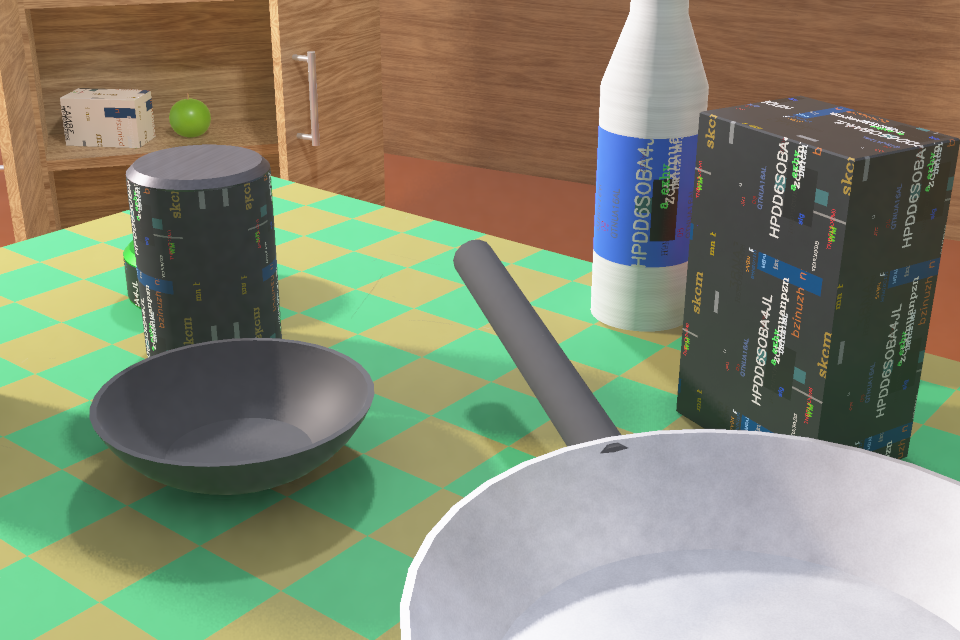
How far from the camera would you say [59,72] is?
189.1 centimetres

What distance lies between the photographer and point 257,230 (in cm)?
62.4

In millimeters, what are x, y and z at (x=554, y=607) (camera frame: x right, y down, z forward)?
(28, 109, 456)

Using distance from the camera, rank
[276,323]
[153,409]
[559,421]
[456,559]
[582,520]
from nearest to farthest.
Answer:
[456,559]
[582,520]
[559,421]
[153,409]
[276,323]

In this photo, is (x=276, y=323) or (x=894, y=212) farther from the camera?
(x=276, y=323)

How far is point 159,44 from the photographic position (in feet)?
6.298

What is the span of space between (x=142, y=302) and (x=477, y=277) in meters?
0.184

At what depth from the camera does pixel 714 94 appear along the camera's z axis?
10.121 ft

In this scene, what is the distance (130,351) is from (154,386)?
99 millimetres

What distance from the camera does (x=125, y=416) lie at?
1.837ft

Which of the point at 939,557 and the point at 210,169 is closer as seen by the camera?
the point at 939,557

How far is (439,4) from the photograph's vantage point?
336.1cm

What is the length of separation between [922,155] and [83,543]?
15.09 inches

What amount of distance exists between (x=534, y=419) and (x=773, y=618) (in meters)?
0.183

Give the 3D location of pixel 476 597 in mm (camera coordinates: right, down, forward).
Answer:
(-1, 100, 434)

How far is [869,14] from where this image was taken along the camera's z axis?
2841 millimetres

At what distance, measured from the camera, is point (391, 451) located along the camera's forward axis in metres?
0.572

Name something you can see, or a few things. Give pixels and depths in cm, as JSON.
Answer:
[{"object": "box", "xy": [812, 271], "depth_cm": 50.8}, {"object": "bowl", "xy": [232, 413], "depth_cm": 59.4}]
